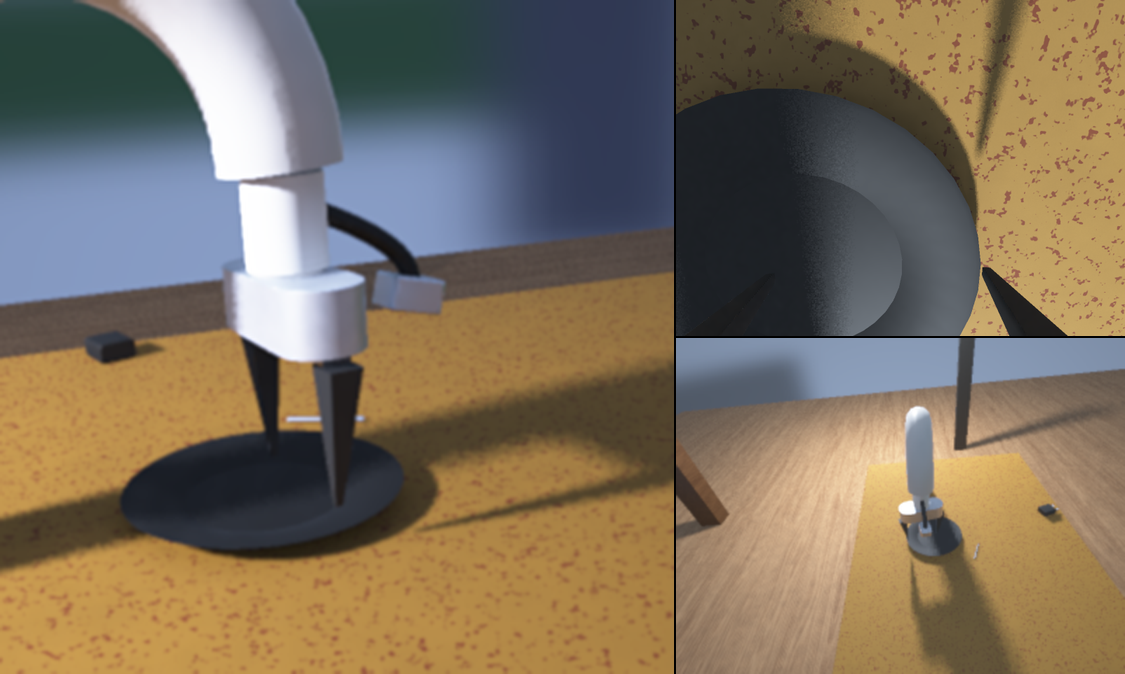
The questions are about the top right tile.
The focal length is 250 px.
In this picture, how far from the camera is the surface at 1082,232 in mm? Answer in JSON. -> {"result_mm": 148}
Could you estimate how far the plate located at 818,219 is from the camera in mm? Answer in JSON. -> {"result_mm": 137}
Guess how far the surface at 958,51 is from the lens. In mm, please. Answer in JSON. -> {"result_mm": 122}
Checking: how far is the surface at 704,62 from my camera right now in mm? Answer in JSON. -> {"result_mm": 120}
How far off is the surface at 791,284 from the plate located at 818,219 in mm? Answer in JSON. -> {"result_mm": 45}
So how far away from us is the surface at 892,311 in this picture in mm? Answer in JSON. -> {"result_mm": 152}
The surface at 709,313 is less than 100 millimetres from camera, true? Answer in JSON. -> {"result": false}
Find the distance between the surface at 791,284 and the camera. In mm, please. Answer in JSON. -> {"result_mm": 147}
